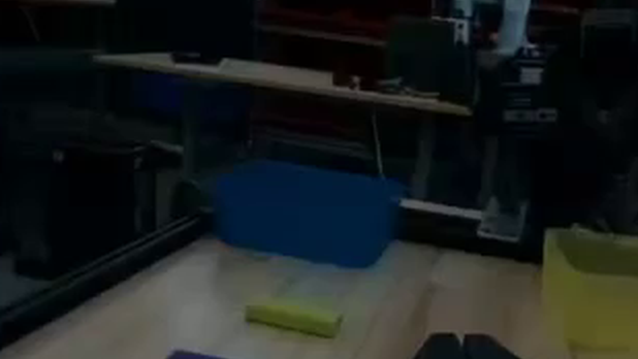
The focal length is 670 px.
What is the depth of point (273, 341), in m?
0.517
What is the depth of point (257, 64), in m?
3.260
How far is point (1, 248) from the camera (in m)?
2.596
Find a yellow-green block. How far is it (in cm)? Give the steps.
Location: (304, 318)
Opposite edges: (249, 306), (340, 326)
Size in pixels = √((340 − 249)² + (326 − 306)²) = 93 px
Actual size ≈ 7.8 cm
Depth = focal length × actual size ÷ size in pixels = 670 × 7.8 ÷ 93 = 56.2 cm
